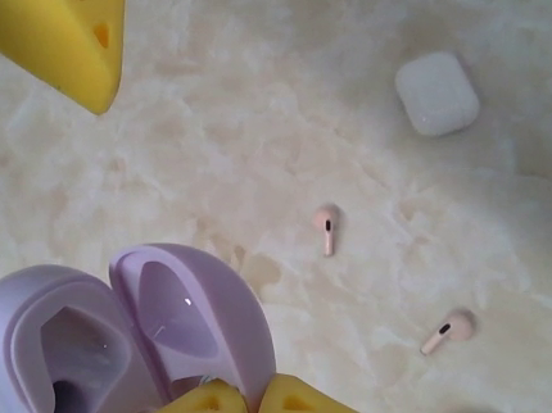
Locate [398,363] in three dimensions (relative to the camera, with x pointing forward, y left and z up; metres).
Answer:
(0.306, -0.074, -0.095)

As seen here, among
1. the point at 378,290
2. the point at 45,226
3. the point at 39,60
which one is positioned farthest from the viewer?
the point at 45,226

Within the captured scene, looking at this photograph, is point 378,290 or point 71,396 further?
point 378,290

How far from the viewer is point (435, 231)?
0.330m

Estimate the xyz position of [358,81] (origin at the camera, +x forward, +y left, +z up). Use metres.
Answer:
(0.383, -0.062, 0.094)

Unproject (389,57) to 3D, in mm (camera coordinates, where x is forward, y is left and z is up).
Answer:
(385, -85, 112)

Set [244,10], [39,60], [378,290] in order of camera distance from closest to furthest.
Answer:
[39,60], [378,290], [244,10]

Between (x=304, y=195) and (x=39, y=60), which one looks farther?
(x=304, y=195)

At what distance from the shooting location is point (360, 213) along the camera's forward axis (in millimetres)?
345

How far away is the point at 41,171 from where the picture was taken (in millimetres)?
418

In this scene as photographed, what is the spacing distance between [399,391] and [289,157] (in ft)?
0.574

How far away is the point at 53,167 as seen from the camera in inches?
16.39

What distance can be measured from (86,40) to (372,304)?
25.1 centimetres

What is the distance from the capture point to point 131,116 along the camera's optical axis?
0.418 metres

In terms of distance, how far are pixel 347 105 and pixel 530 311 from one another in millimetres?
184

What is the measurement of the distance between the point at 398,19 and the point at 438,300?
218 mm

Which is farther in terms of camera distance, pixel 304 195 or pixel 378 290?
pixel 304 195

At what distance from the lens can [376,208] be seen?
0.344 metres

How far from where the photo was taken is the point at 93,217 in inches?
15.35

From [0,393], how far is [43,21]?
87 millimetres

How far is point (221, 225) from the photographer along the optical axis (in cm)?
36.4

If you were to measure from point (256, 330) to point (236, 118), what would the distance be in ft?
1.058

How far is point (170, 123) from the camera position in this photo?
1.335 feet
